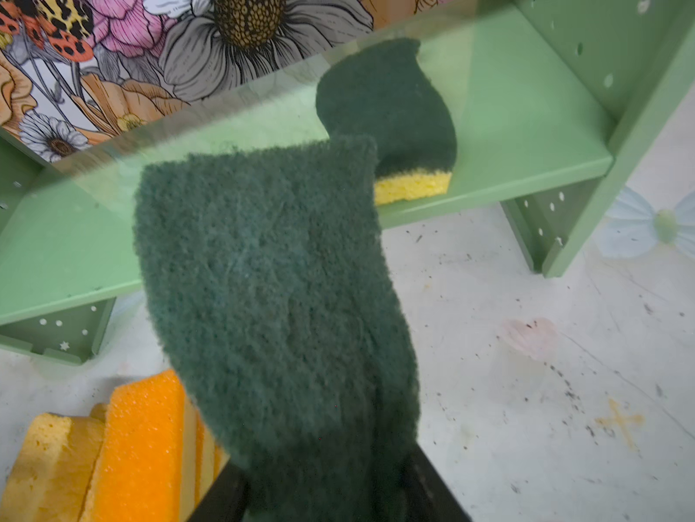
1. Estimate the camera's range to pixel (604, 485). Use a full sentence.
From where the picture was taken, pixel (604, 485) is about 18.6 centimetres away.
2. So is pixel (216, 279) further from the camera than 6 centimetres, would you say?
Yep
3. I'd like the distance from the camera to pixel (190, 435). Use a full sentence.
In camera coordinates, pixel (190, 435) has a depth of 20.5 centimetres.
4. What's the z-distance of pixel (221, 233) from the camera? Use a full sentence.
Along the camera's viewing axis, pixel (221, 233) is 7.4 centimetres out.
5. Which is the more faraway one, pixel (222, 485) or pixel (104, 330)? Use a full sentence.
Out of pixel (222, 485) and pixel (104, 330), the one further from the camera is pixel (104, 330).
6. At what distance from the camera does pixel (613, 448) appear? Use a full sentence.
The distance from the camera to pixel (613, 448) comes out to 19.3 centimetres.
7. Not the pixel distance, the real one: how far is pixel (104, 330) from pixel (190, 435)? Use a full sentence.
The real-world distance between pixel (104, 330) and pixel (190, 435) is approximately 24.6 centimetres.
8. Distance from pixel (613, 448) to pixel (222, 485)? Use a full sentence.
A straight line from pixel (222, 485) to pixel (613, 448) would be 24.5 centimetres long.
